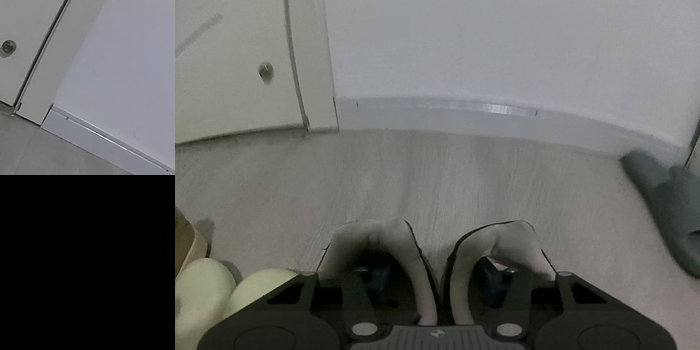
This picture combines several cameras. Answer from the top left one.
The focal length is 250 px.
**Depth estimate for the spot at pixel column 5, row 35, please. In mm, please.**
533

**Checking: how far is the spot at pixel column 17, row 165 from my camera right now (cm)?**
40.0

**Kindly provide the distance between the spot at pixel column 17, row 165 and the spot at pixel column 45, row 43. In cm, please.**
27.1

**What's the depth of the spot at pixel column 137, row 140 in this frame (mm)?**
591

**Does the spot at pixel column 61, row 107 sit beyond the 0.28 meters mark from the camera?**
Yes.

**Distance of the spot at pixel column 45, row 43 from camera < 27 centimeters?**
No.

